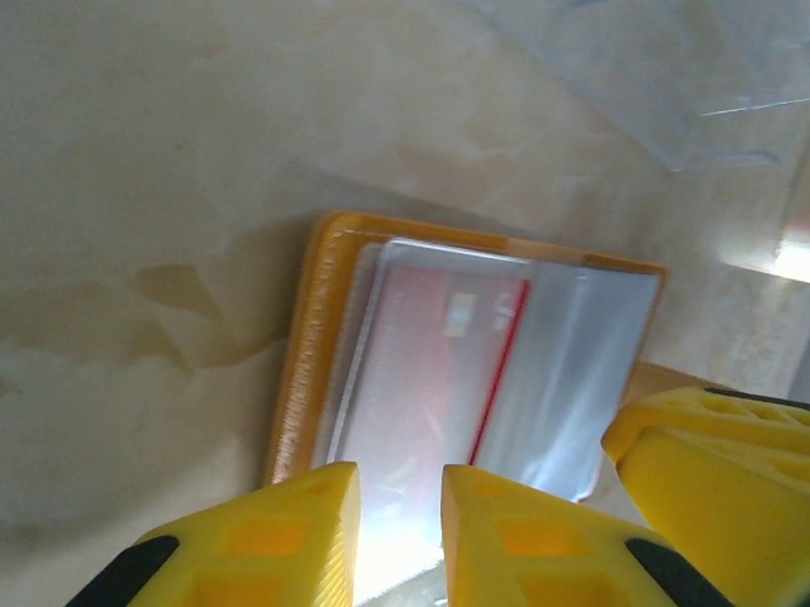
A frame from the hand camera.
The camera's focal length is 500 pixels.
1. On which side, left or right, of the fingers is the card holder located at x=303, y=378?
Left
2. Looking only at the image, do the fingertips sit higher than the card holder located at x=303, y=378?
No
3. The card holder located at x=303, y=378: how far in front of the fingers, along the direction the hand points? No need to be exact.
~0.01 meters
